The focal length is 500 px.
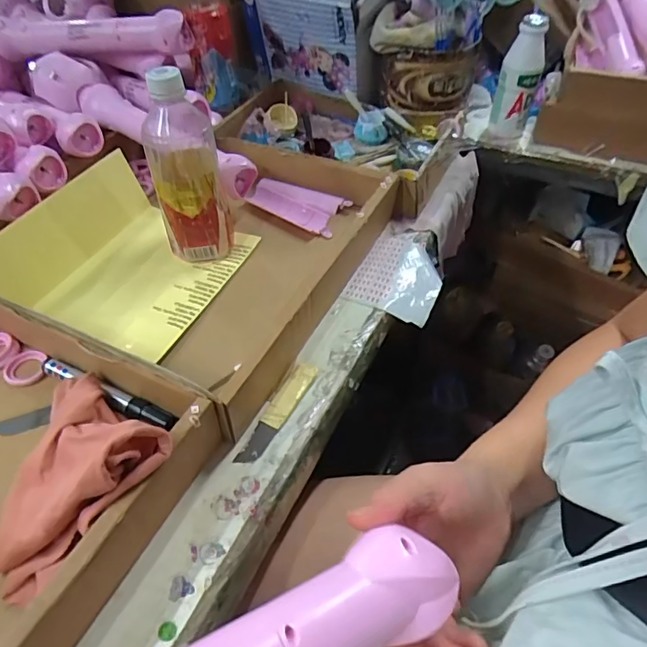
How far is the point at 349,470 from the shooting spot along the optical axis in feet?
3.620

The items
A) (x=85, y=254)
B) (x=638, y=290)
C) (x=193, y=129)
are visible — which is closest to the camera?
(x=85, y=254)

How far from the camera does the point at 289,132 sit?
2.269ft

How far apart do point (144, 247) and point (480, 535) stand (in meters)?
0.436

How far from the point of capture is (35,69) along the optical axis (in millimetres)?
621

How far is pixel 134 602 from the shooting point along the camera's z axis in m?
0.318

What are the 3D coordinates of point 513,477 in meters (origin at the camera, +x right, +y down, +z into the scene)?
(0.118, 0.095, 0.314)

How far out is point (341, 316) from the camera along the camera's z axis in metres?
0.488

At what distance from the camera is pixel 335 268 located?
0.468 meters

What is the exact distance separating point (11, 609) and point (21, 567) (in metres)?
0.023

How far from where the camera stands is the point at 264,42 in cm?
71.6

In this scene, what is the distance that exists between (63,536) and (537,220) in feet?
2.898

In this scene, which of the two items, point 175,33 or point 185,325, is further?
point 175,33

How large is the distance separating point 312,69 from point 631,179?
17.96 inches

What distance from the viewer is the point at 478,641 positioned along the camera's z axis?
0.804 ft

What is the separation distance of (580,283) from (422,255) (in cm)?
49.7

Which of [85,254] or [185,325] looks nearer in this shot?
[185,325]

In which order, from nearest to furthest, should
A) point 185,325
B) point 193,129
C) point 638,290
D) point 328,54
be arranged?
point 185,325
point 193,129
point 328,54
point 638,290

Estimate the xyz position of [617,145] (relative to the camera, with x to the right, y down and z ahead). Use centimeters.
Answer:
(37.8, -22.8, 65.3)

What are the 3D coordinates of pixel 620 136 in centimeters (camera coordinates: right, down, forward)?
(37.7, -23.8, 64.6)

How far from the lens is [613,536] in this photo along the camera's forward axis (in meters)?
0.223

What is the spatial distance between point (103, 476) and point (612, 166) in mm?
698

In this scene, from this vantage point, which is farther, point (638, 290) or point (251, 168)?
point (638, 290)
